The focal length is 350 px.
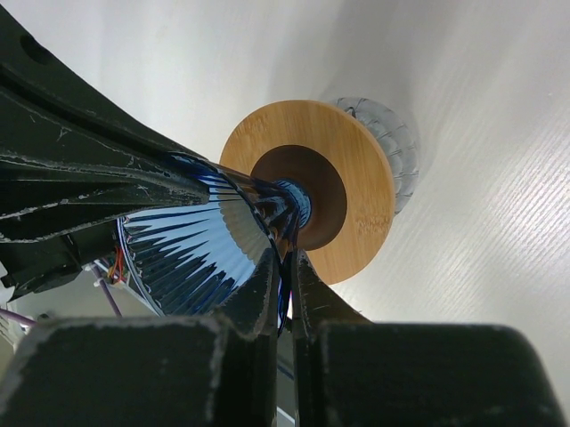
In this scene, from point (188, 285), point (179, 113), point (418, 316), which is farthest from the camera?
point (179, 113)

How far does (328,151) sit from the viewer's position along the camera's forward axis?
0.696 feet

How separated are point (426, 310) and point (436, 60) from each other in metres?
0.210

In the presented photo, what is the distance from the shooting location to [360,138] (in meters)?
0.201

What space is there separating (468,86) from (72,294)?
0.701 m

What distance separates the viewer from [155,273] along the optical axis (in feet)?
0.610

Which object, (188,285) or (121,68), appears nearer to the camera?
(188,285)

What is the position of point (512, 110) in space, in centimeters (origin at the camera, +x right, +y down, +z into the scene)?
(15.6, -7.3, 24.1)

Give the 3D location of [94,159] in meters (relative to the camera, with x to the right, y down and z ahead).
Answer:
(-0.068, -0.019, 0.121)

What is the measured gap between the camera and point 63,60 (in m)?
0.467

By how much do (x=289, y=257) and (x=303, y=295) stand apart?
4.3 cm

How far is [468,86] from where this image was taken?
250 millimetres

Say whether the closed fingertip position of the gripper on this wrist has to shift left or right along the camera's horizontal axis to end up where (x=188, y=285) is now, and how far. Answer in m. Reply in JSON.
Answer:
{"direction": "left", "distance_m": 0.054}

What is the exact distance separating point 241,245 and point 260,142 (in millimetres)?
73

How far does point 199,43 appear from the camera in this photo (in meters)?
0.352

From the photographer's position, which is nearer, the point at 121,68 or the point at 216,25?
the point at 216,25

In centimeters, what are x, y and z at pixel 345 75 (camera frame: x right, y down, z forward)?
(4.7, -11.8, 29.0)

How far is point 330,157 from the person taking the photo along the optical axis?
213mm

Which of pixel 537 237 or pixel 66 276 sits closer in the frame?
pixel 537 237

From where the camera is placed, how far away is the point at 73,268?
1.354ft

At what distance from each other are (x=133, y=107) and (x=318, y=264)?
32.8 centimetres

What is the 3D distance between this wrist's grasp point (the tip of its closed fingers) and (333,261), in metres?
0.089

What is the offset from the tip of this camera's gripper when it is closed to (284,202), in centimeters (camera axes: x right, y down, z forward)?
(-0.1, -2.4, 4.2)

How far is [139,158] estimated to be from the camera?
0.134 m

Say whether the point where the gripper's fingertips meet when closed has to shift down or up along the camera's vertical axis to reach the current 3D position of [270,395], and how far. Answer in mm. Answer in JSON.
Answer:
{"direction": "down", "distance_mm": 17}

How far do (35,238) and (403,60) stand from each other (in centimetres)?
26.3

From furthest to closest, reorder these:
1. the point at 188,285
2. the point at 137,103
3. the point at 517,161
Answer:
the point at 137,103
the point at 517,161
the point at 188,285
